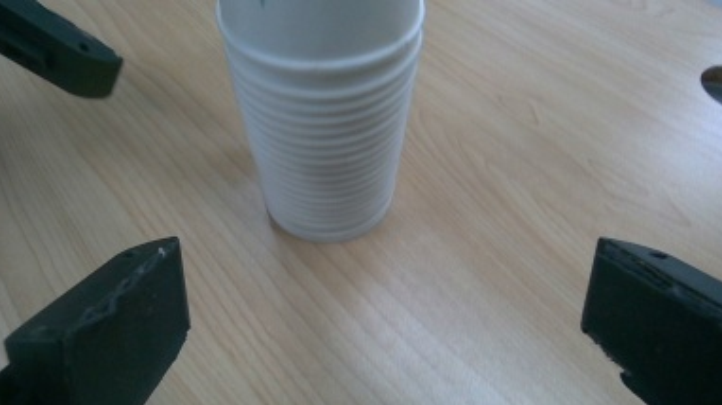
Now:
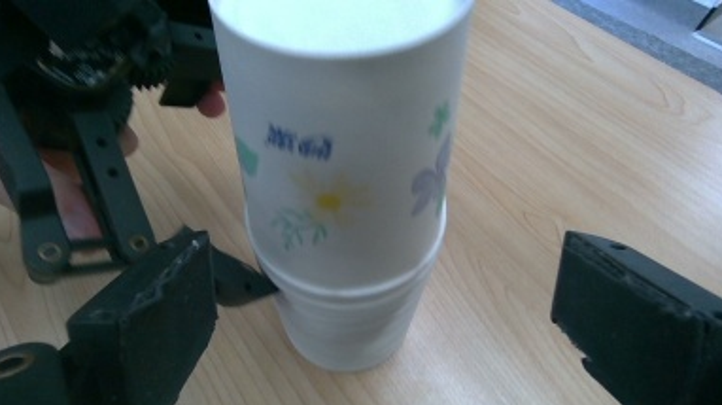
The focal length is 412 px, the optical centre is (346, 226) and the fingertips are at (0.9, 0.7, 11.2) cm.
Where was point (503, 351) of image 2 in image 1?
[488, 214]
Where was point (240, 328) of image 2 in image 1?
[216, 207]
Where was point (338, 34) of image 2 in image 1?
out of view
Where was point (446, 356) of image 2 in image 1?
[433, 223]
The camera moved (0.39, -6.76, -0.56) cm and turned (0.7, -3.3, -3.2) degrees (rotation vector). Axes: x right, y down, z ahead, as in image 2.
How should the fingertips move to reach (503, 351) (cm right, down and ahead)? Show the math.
Same point in image 1: (488, 214)
Lens distortion: small
Corrected for the turn = (488, 214) rotated by (-0.7, 3.3, 3.2) degrees = (515, 228)
Disparity in y = 228 − 351 = -123 px
Pixels from centre = 228 − 226 = 2 px
Depth = (focal length × move down − pixels from centre × move ahead) ÷ disparity = (412 × (-6.76) − 2 × (-0.56)) ÷ (-123) = (-2785.12 − (-1.12)) ÷ (-123) = -2784 ÷ (-123) = 22.6 cm
Right of the camera = (x − centre x) × depth ÷ focal length = (503 − 346) × 22.6 ÷ 412 = 8.6 cm
Down from the camera = (y − centre y) × depth ÷ focal length = (351 − 226) × 22.6 ÷ 412 = 6.9 cm
From the fingertips = (right, down, depth) − fingertips = (8.6, 6.9, 22.6) − (0.9, 0.7, 11.2) = (7.7, 6.2, 11.4) cm
Between the fingers? no
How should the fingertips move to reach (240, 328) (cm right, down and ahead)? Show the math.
Same point in image 1: (216, 207)
Lens distortion: small
Corrected for the turn = (216, 207) rotated by (-0.7, 3.3, 3.2) degrees = (243, 206)
Disparity in y = 206 − 328 = -122 px
Pixels from centre = 206 − 226 = -20 px
Depth = (focal length × move down − pixels from centre × move ahead) ÷ disparity = (412 × (-6.76) − (-20) × (-0.56)) ÷ (-122) = (-2785.12 − 11.2) ÷ (-122) = -2796.32 ÷ (-122) = 22.9 cm
Right of the camera = (x − centre x) × depth ÷ focal length = (240 − 346) × 22.9 ÷ 412 = -5.9 cm
Down from the camera = (y − centre y) × depth ÷ focal length = (328 − 226) × 22.9 ÷ 412 = 5.7 cm
From the fingertips = (right, down, depth) − fingertips = (-5.9, 5.7, 22.9) − (0.9, 0.7, 11.2) = (-6.8, 5.0, 11.7) cm
Between the fingers? no
